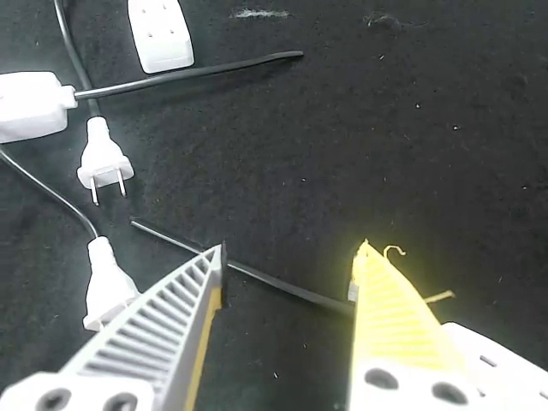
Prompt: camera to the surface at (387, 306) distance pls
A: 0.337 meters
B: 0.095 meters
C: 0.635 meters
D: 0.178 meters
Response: B

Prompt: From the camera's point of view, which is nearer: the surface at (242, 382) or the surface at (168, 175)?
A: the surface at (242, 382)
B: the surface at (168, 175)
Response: A

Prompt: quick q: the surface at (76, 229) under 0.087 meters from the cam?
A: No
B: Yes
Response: A

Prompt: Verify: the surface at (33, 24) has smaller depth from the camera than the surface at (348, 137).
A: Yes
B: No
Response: B

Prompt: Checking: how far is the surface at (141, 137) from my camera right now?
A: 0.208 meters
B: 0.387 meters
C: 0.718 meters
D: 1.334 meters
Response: A

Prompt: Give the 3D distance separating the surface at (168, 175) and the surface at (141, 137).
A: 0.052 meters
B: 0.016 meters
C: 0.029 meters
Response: C

